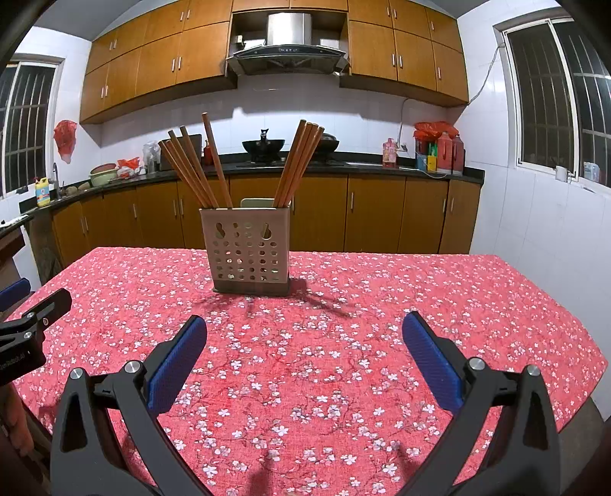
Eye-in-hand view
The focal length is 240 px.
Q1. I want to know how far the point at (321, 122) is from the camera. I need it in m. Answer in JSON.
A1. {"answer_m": 1.821}

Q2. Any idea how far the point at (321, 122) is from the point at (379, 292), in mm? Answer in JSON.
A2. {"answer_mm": 1841}

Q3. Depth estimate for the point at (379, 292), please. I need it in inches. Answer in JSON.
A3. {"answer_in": 15.1}

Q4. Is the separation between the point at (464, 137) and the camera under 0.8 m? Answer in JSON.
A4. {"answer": false}

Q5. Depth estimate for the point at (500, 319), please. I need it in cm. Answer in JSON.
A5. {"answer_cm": 28.4}

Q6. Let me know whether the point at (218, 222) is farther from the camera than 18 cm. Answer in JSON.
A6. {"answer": true}

